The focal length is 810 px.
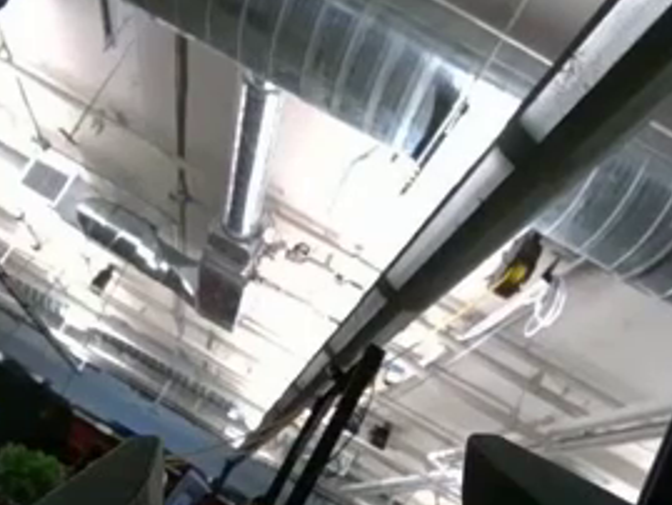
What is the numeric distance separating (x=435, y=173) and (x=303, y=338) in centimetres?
247.2

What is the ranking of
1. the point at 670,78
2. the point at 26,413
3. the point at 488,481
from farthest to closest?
the point at 26,413
the point at 670,78
the point at 488,481

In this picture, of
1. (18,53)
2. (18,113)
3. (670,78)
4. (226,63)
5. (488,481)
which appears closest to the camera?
(488,481)

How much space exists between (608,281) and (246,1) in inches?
72.72

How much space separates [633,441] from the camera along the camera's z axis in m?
3.972

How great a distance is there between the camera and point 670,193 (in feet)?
7.524

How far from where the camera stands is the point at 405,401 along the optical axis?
16.693ft

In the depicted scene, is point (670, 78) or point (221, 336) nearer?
point (670, 78)

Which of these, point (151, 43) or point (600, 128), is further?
point (151, 43)

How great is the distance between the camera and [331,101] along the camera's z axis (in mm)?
2568

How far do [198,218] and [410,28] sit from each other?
104.72 inches

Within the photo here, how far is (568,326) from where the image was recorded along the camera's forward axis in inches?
148.46

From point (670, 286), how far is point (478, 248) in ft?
2.170

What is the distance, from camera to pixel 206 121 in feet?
12.687

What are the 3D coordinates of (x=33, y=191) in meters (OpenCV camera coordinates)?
(-1.845, -0.373, 4.826)

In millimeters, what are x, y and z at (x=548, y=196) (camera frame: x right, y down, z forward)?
(458, -118, 1855)

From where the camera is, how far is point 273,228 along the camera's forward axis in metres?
4.245

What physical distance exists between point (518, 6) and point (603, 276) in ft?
4.581

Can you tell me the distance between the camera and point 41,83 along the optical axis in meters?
4.204

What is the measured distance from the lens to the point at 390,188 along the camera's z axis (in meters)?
3.303

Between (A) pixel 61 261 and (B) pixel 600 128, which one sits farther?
(A) pixel 61 261

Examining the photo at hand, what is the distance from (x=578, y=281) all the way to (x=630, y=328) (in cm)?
34.7

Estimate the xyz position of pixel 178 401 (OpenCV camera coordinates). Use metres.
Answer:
(-1.069, 1.005, 5.340)
